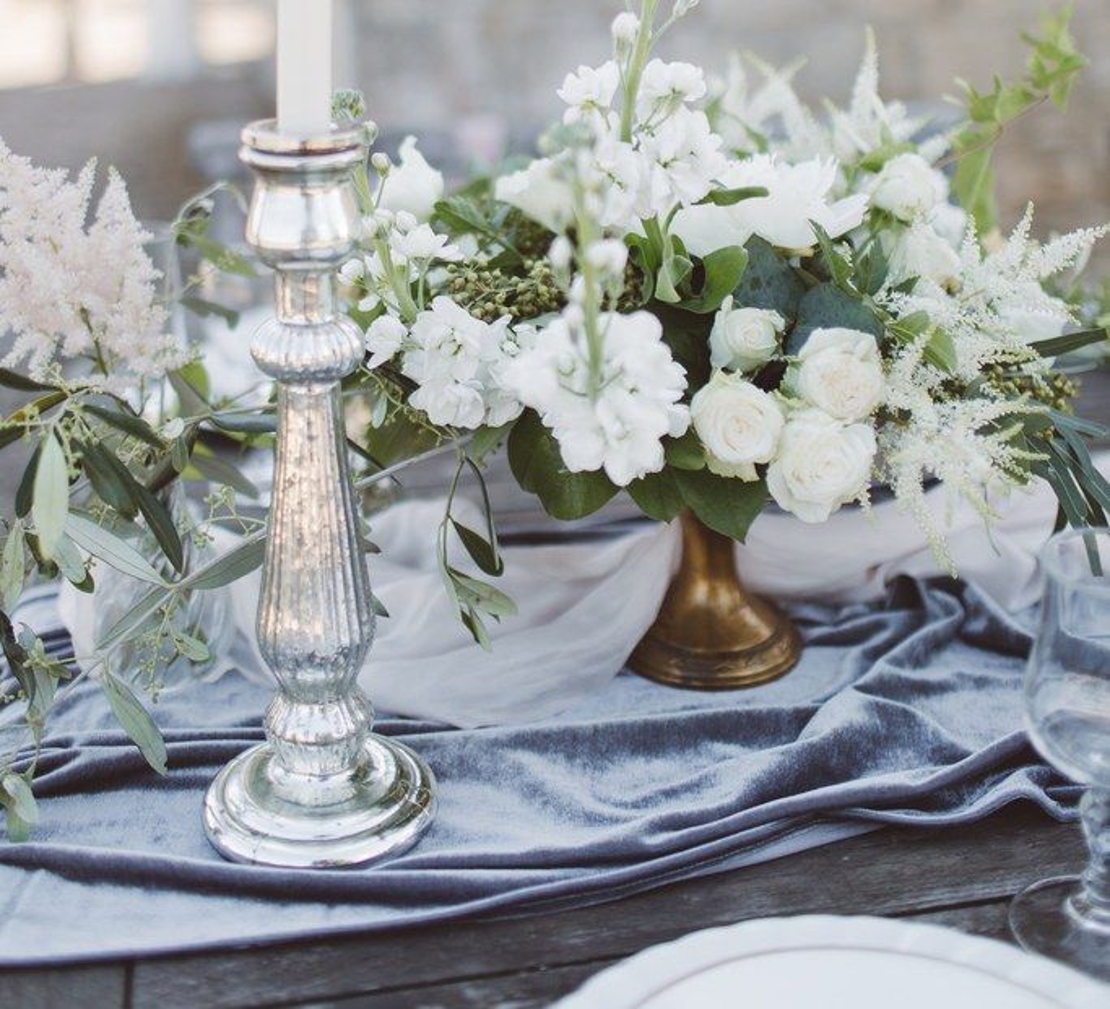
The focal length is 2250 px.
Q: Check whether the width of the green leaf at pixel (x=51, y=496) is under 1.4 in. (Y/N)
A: Y
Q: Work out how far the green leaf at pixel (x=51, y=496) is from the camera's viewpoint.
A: Roughly 36.4 in
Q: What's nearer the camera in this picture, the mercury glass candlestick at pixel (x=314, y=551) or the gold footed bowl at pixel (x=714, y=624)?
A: The mercury glass candlestick
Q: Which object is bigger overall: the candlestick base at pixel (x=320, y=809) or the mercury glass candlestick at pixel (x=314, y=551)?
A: The mercury glass candlestick
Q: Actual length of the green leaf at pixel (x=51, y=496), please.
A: Roughly 2.0 in
